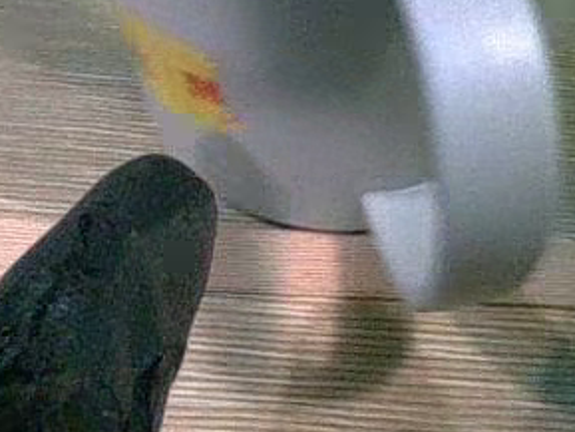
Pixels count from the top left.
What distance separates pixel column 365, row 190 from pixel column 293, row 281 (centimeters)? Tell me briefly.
A string stretched from pixel column 365, row 190 to pixel column 293, row 281 would measure 2.2 cm.
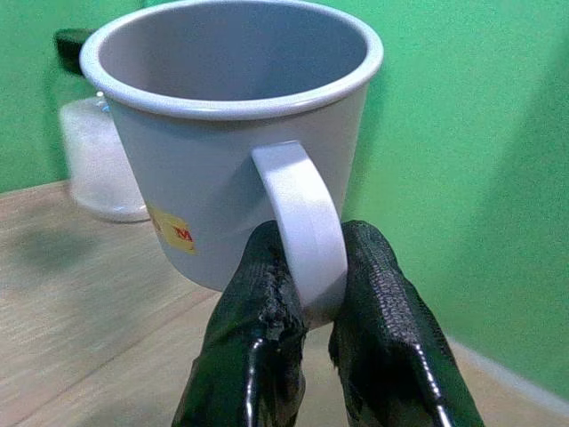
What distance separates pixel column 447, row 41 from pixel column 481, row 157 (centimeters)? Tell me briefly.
A string stretched from pixel column 447, row 41 to pixel column 481, row 157 would measure 7.8 cm.
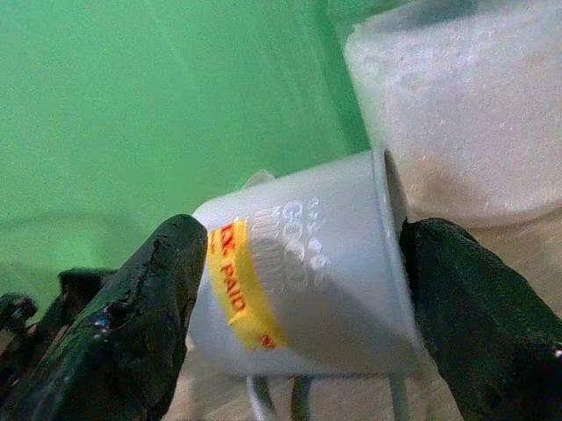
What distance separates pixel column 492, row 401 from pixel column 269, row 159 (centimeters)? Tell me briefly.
A string stretched from pixel column 492, row 401 to pixel column 269, row 159 would measure 20.5 cm.
